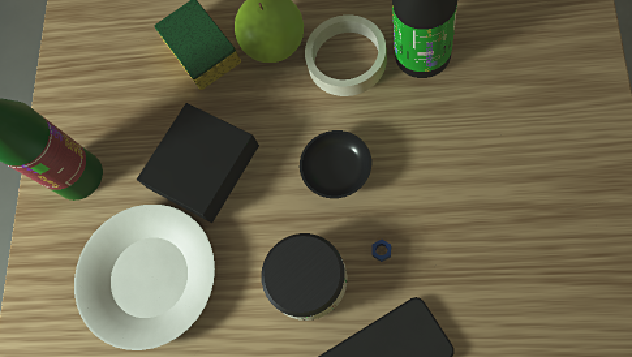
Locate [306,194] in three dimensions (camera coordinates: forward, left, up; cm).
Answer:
(68.3, 1.0, -1.8)

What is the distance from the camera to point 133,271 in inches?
26.69

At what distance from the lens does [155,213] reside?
0.68m

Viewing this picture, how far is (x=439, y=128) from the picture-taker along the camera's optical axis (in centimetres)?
68.6

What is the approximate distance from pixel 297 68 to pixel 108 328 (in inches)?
14.13

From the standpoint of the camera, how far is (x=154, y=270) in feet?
2.21

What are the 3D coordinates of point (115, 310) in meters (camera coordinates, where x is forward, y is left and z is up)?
(0.663, 0.215, -0.142)

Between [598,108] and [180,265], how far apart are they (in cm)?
48.0

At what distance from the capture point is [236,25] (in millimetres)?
700

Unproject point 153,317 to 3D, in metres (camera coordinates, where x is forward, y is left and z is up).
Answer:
(0.658, 0.173, -0.147)

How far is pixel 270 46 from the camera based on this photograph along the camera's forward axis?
2.259ft

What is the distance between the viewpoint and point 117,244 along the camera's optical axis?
686mm

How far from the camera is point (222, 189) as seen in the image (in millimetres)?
671

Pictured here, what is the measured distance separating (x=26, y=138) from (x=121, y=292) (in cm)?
19.2

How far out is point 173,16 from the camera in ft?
2.45
